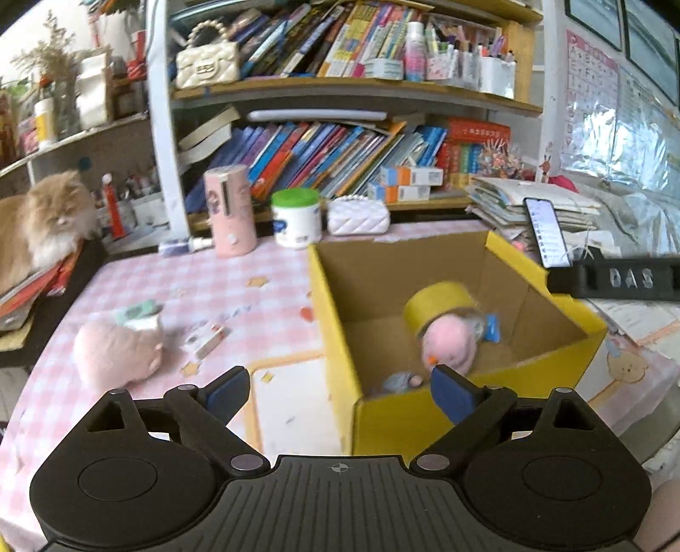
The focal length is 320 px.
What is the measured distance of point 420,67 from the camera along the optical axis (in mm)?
569

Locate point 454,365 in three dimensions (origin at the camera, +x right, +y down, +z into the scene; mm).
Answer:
(105, 66, 280)

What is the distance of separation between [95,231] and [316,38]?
65.0cm

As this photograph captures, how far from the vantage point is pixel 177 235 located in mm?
596

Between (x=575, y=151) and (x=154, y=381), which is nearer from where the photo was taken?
(x=154, y=381)

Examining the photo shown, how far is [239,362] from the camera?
35.0 cm

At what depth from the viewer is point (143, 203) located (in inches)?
26.92

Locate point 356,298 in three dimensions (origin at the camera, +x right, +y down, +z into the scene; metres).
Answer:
(0.018, 0.005, 0.387)

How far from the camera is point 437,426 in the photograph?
0.203m

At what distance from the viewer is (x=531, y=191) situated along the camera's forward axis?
577 mm

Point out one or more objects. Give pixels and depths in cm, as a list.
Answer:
- pink plush (116,355): 26.6 cm
- yellow box (425,418): 19.3 cm

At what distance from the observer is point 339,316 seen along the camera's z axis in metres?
0.397

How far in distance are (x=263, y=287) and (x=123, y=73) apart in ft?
2.060

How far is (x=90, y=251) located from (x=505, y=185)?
3.030 ft

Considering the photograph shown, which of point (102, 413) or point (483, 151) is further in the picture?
point (483, 151)

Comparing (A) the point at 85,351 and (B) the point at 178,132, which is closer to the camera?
(A) the point at 85,351

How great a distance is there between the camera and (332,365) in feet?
0.849

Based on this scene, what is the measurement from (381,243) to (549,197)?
1.546ft
